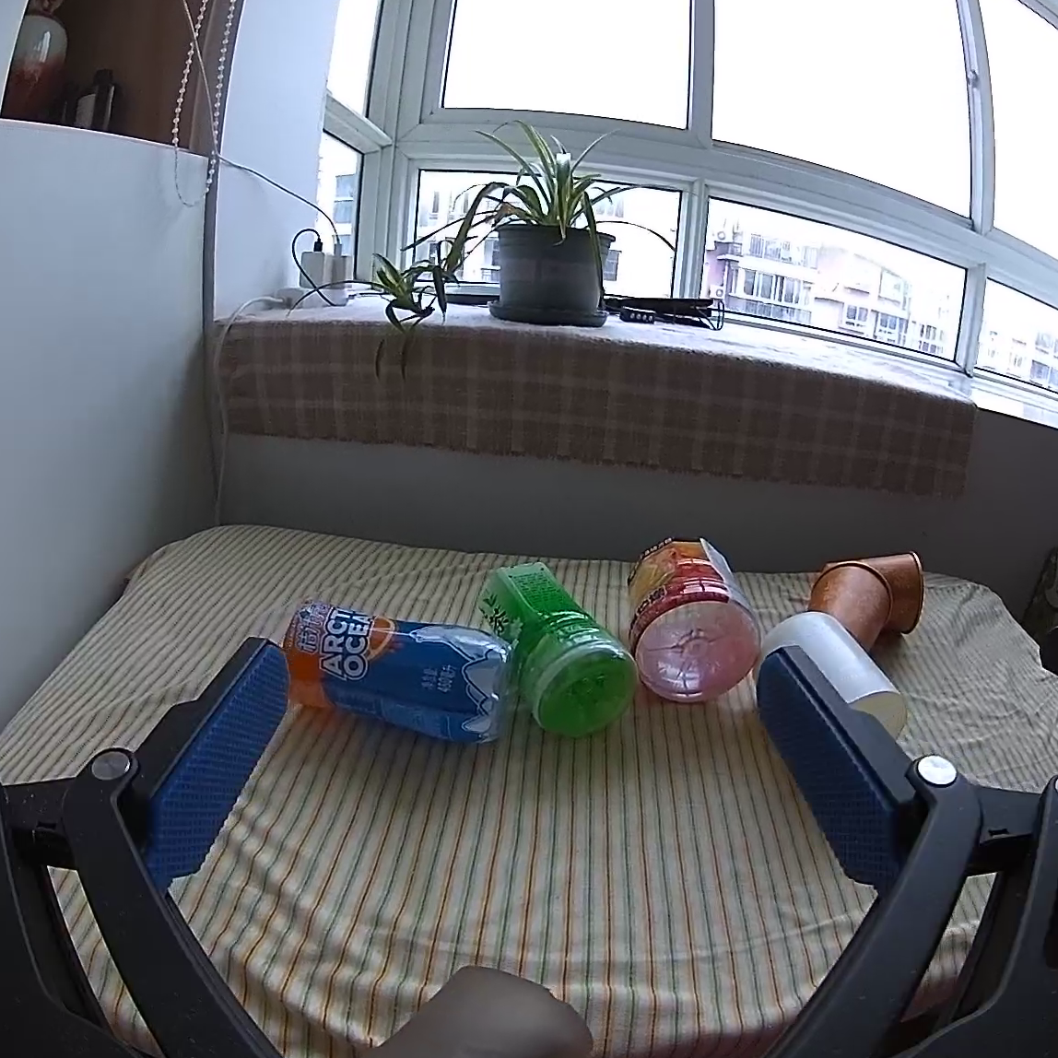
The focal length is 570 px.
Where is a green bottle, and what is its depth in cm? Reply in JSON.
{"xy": [573, 675], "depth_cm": 29.1}
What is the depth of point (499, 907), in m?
0.201
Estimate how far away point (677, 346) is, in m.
0.557
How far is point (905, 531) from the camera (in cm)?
59.8
